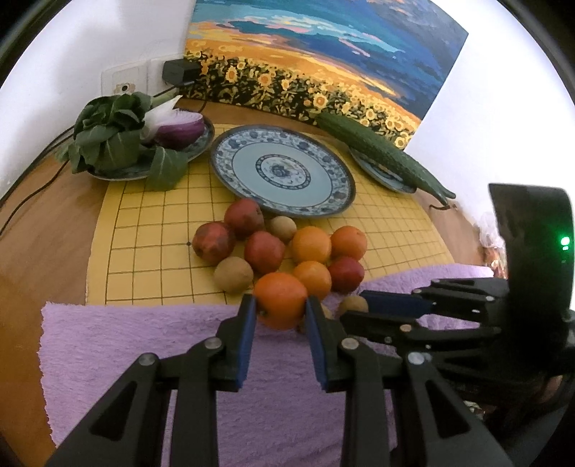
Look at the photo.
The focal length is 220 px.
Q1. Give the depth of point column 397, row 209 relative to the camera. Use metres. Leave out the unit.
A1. 0.295

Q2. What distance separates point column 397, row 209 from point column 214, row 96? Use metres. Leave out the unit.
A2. 0.391

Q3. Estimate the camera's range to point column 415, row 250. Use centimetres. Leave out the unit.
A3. 25.4

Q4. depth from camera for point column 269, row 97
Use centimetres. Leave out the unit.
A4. 35.1

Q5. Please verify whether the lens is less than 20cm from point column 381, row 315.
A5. yes

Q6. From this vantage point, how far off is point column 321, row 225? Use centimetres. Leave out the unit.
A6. 22.6

